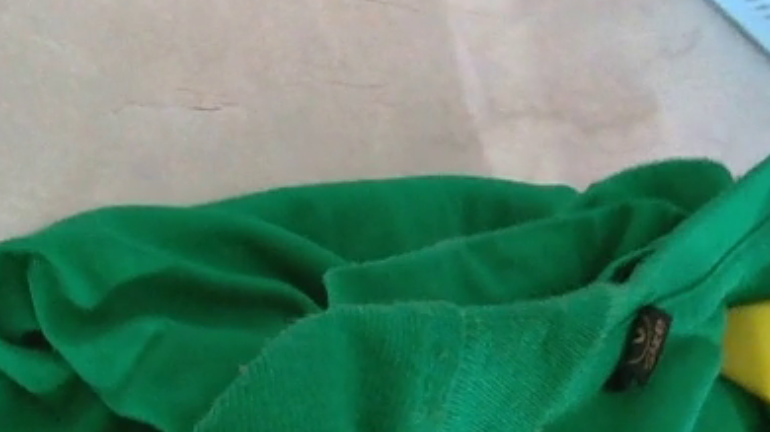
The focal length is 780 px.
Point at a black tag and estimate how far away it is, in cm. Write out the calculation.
Pixel: (648, 332)
Opposite edges: (628, 387), (658, 307)
Size in the image = sqrt((658 - 628)**2 + (387 - 307)**2) = 85 px
Physical size ~ 1.8 cm
Distance from the camera = focal length * physical size / size in the image = 780 * 1.8 / 85 = 16.5 cm
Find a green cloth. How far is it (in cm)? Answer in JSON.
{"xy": [243, 389], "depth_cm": 7.5}
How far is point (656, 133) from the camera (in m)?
0.40
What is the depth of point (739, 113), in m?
0.50
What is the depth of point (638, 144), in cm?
38.9
